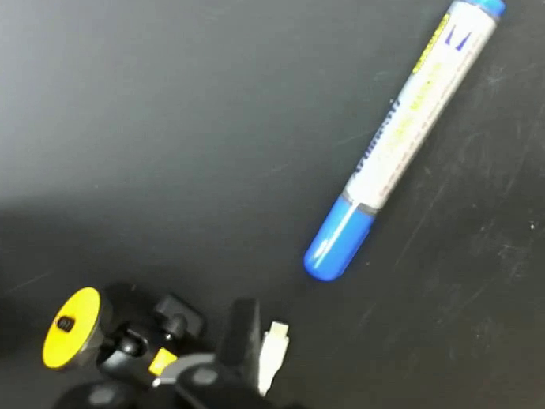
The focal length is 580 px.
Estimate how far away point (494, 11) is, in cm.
21.8
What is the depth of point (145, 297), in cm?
27.0
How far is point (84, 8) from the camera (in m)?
0.220
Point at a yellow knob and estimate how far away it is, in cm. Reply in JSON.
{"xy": [71, 328], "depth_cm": 22.7}
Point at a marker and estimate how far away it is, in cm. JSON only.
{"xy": [405, 129], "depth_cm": 23.1}
